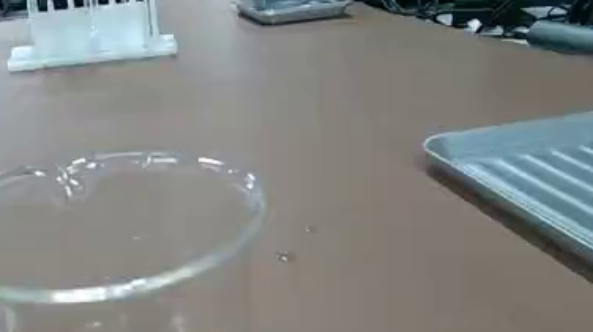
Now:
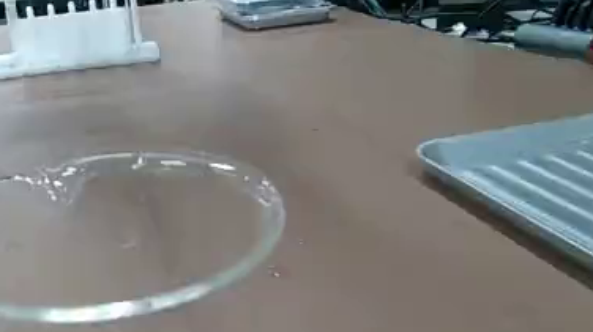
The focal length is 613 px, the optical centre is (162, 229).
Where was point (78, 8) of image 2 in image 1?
[97, 2]
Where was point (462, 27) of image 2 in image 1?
[477, 23]
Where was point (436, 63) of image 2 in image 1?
[447, 60]
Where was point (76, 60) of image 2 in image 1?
[95, 53]
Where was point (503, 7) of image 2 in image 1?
[520, 3]
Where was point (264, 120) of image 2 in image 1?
[277, 113]
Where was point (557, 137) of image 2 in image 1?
[561, 133]
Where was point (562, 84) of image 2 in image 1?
[572, 81]
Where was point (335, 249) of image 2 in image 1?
[340, 237]
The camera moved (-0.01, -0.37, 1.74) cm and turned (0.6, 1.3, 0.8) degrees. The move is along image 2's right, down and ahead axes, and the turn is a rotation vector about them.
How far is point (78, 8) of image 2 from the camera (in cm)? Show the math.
In image 1: (97, 2)
Lens distortion: small
Without the rotation = (97, 2) rotated by (-0.6, -1.3, -0.8) degrees = (80, 10)
Shift in x = 80 - 78 = 2 px, too small to triangulate
Depth ≈ 78.1 cm
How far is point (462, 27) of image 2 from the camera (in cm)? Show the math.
In image 1: (477, 23)
Lens distortion: small
Without the rotation = (477, 23) rotated by (-0.6, -1.3, -0.8) degrees = (456, 28)
Shift in x = 456 - 462 = -6 px, too small to triangulate
Depth ≈ 78.8 cm
